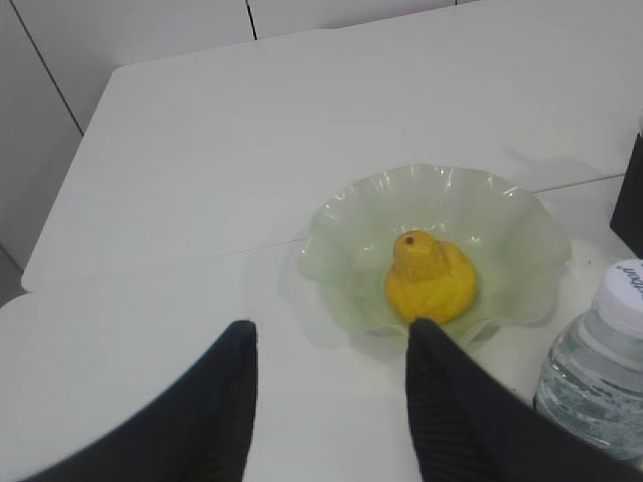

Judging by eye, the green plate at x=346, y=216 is forty-eight centimetres from the camera.
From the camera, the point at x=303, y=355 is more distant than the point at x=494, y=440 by thirty-four centimetres.
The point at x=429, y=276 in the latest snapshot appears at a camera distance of thirty-eight centimetres.
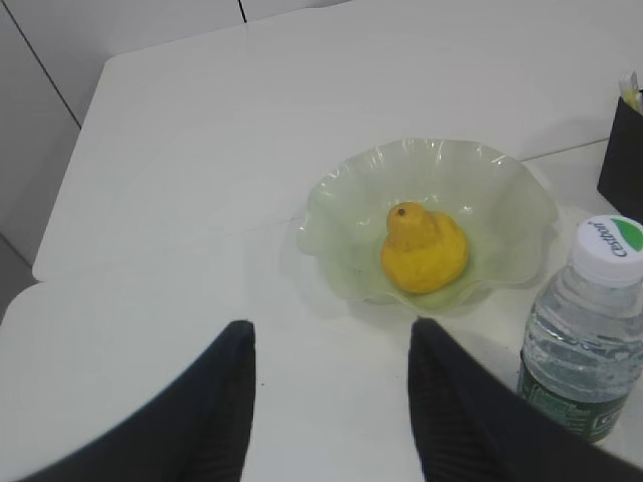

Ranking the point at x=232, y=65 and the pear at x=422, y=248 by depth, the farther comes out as the point at x=232, y=65.
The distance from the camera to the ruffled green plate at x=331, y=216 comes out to forty-nine centimetres.
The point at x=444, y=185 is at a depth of fifty-one centimetres.
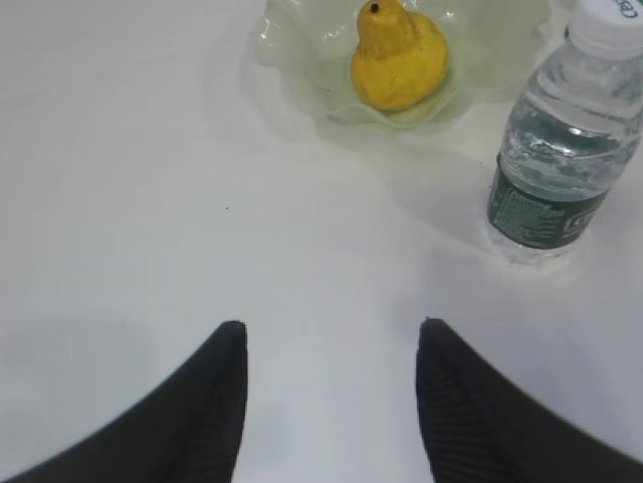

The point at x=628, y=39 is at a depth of eighteen centimetres.
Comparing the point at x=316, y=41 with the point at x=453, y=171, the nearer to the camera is the point at x=453, y=171.
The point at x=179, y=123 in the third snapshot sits forty-three centimetres from the camera.
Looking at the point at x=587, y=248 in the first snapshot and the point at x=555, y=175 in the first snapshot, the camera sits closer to the point at x=587, y=248 in the first snapshot.
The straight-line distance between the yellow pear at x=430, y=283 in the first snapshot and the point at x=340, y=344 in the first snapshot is ten centimetres.
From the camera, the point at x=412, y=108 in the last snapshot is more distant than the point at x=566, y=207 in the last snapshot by thirteen centimetres.
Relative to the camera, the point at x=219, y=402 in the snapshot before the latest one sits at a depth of eight centimetres.
